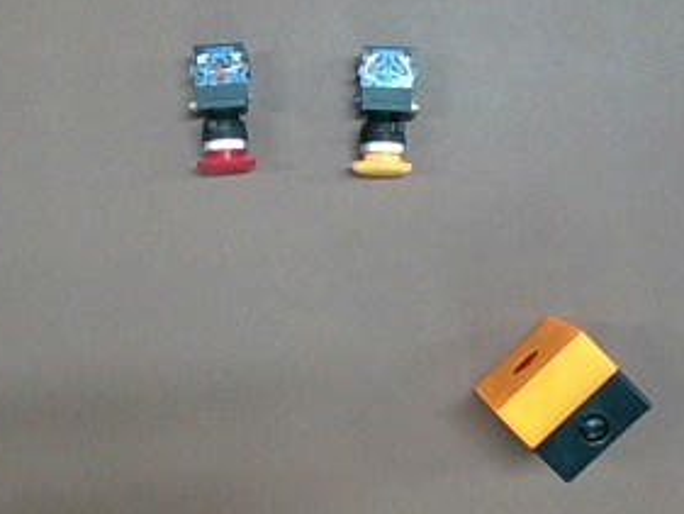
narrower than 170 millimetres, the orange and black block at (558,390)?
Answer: yes
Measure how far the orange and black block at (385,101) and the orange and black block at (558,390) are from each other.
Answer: approximately 208 millimetres
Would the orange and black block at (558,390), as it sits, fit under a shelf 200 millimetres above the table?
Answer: yes
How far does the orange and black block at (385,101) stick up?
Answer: approximately 25 millimetres
